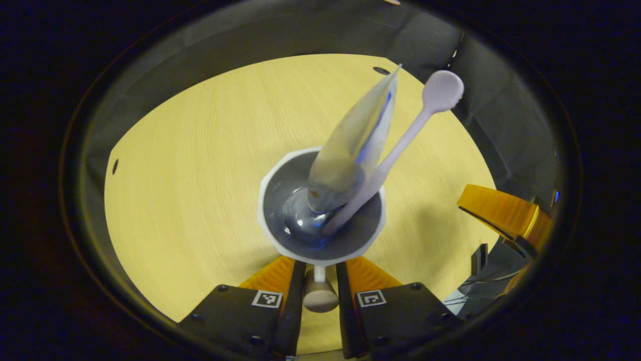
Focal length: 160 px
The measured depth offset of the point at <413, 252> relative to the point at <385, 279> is 9.7cm.
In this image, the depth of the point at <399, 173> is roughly 20.9cm.
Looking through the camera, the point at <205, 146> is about 18.6cm away.
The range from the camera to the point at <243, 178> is 17.8cm.
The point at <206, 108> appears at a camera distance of 20.9cm.
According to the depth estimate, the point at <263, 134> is 20.0cm from the camera.
